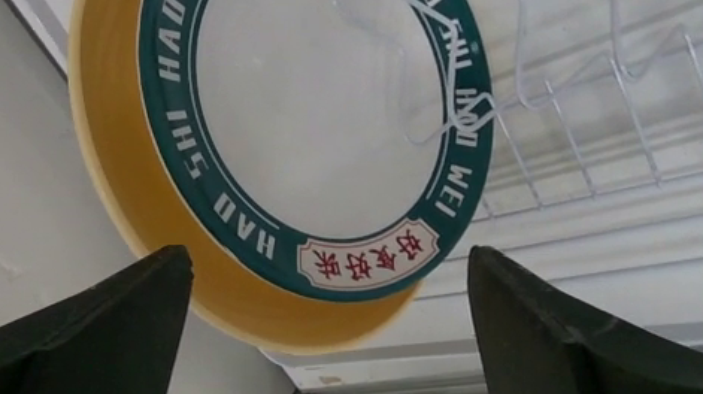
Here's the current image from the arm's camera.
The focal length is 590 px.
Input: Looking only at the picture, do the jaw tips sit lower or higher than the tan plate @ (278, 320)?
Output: In the picture, the jaw tips appear higher than the tan plate @ (278, 320).
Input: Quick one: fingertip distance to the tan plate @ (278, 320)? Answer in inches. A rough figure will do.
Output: 3 inches from the fingertips.
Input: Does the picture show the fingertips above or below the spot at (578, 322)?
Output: In the picture, the fingertips are above the spot at (578, 322).
